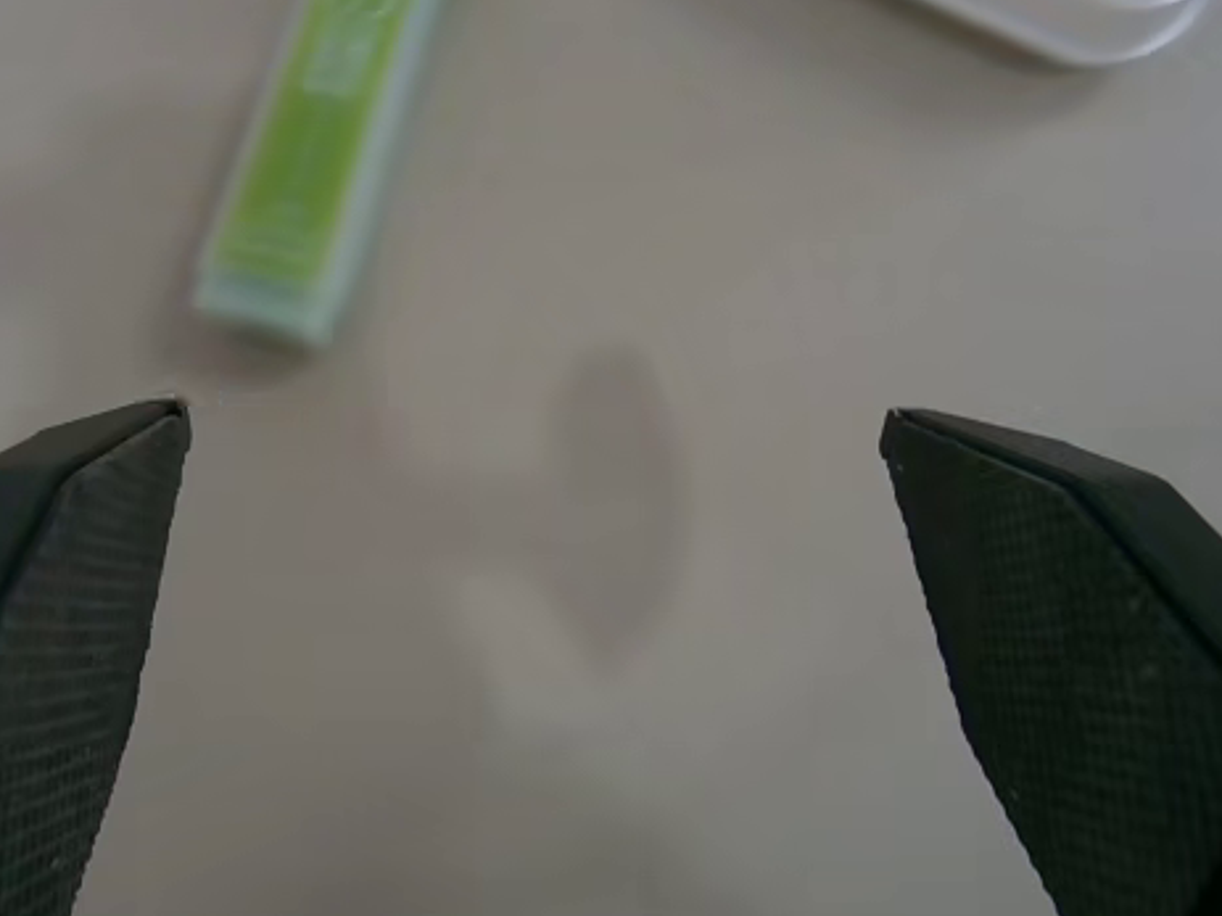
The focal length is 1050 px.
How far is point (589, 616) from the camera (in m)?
0.160
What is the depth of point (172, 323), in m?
0.187
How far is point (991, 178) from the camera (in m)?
0.170
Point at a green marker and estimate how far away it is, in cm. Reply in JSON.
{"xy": [299, 212], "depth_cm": 18.3}
